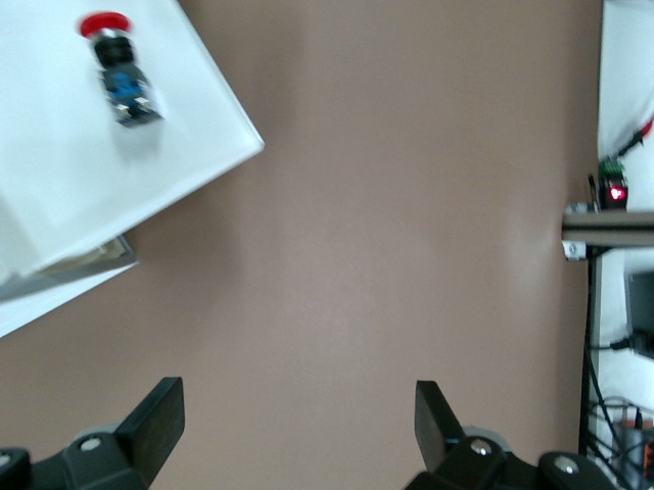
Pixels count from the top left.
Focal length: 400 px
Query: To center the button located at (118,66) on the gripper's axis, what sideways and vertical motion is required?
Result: Translate 14.9 centimeters to the left and 18.0 centimeters up.
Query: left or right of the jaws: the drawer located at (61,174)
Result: The answer is left.
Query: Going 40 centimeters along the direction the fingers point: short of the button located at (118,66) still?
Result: No
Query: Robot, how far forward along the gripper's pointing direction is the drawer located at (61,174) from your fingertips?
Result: Estimated 17.7 centimeters.
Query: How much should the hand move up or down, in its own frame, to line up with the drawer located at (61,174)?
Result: You need 10.1 centimeters up.
